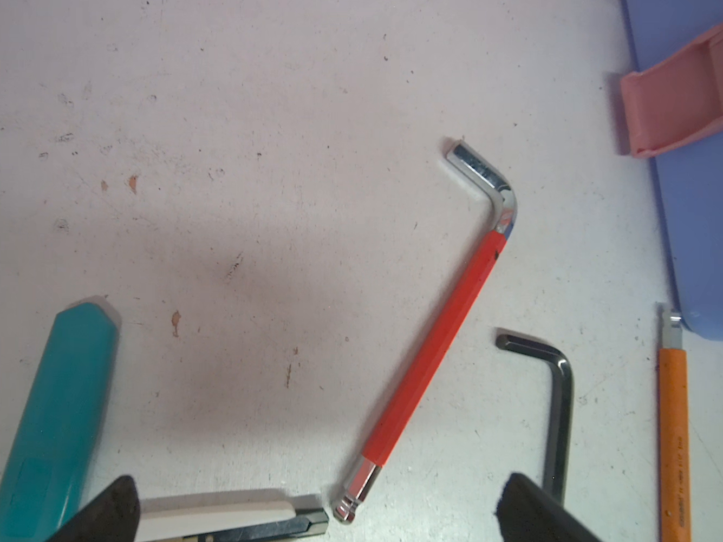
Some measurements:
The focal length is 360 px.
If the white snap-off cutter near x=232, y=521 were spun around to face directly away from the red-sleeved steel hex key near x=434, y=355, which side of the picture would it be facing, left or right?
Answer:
left
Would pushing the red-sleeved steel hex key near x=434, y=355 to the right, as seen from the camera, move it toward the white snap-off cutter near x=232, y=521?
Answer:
no
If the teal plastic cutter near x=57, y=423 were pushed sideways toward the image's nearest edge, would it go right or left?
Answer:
left
